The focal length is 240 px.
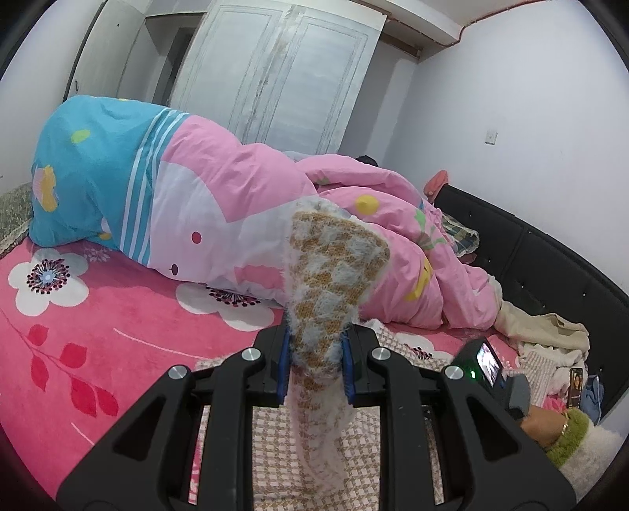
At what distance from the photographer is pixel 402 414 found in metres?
0.05

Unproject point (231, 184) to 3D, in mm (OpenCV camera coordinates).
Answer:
(-137, -108, 364)

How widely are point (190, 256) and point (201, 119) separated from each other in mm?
283

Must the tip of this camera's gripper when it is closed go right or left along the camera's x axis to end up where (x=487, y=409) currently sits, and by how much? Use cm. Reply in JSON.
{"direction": "right", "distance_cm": 5.2}

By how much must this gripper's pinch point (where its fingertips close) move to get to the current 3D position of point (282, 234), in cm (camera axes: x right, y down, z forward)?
(-5.4, -6.2, 25.3)

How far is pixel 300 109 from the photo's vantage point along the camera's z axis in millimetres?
1842

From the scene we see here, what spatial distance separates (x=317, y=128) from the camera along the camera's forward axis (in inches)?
76.00

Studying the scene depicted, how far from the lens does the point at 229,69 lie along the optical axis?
1.59 metres

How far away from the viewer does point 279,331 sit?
0.323ft

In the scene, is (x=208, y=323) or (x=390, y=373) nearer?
(x=390, y=373)

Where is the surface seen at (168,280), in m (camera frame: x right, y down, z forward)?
(-0.306, 0.061, 0.432)

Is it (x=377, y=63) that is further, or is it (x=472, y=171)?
(x=377, y=63)

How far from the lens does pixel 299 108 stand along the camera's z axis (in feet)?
6.02

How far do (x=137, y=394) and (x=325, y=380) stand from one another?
277 mm

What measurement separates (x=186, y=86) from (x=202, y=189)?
2.12 meters

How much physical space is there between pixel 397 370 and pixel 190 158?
0.43 metres

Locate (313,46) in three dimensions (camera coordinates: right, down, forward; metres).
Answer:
(-0.017, -1.810, 1.561)

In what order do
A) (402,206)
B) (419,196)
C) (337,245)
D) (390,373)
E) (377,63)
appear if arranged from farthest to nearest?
(377,63) → (419,196) → (402,206) → (337,245) → (390,373)

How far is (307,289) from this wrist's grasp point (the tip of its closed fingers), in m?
0.04

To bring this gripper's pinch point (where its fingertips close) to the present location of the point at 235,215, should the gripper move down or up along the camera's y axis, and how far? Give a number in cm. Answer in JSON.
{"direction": "up", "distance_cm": 9.1}

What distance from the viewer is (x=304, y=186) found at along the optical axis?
40.0 cm

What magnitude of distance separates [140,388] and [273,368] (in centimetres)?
28.2

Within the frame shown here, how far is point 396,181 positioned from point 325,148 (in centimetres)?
156.7

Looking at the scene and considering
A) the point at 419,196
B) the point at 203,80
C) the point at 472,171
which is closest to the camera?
the point at 419,196

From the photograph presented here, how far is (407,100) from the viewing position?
234.5 centimetres

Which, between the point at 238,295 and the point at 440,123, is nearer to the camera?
the point at 238,295

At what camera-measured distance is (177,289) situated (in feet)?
1.39
